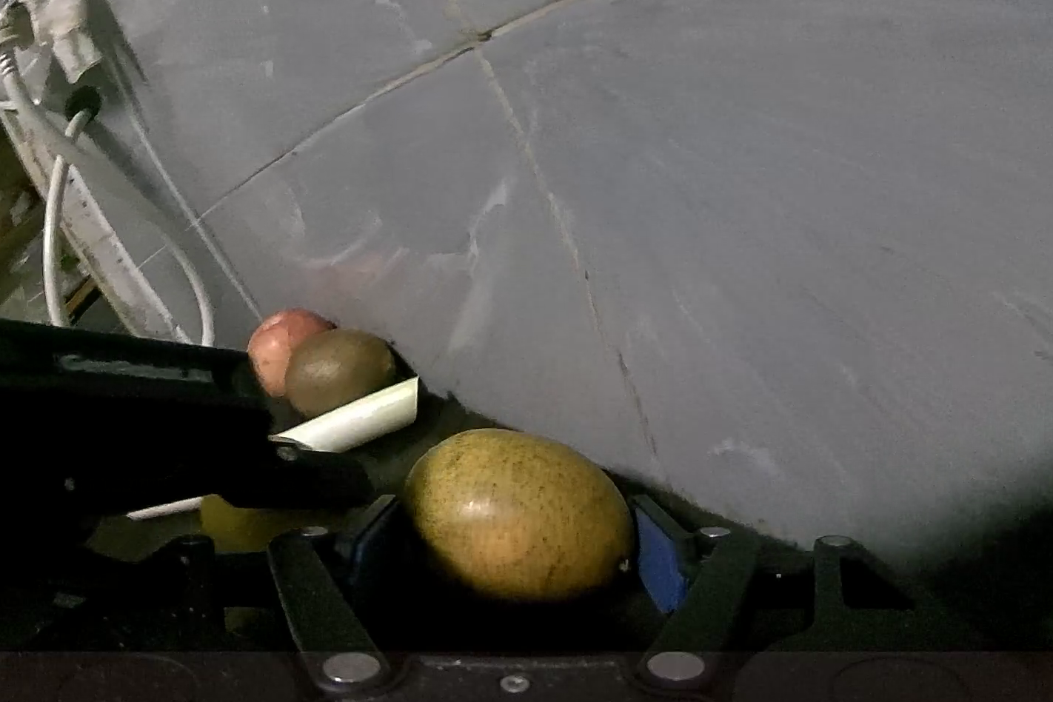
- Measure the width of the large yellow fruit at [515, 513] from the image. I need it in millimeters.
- 38mm.
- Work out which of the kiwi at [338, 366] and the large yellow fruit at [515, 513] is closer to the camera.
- The large yellow fruit.
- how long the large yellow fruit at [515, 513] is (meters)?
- 0.055m.
